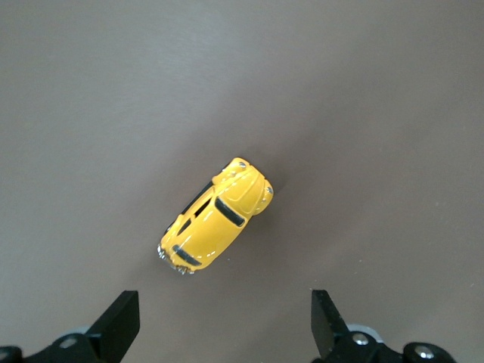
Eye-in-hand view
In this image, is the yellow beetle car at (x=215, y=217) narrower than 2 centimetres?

Nope

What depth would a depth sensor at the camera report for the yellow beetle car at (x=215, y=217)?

~22.3 centimetres

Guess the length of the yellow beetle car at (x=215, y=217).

~10.7 centimetres

